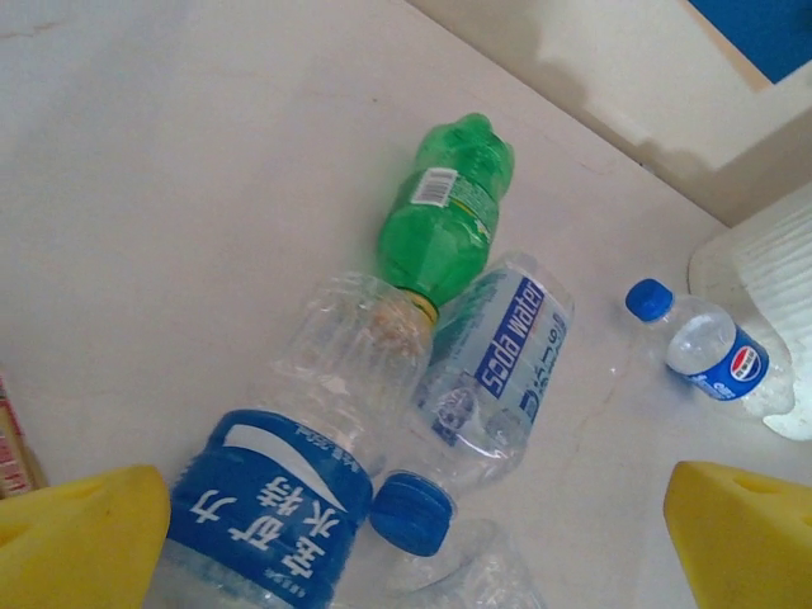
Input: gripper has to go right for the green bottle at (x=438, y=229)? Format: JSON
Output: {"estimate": true}
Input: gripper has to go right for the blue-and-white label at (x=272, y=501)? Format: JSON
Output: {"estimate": false}
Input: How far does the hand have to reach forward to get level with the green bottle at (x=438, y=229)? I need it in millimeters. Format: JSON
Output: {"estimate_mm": 171}
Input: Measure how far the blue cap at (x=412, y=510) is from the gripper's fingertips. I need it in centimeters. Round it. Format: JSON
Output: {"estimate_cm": 11}
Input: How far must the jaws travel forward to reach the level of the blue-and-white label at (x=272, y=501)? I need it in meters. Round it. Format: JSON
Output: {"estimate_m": 0.04}
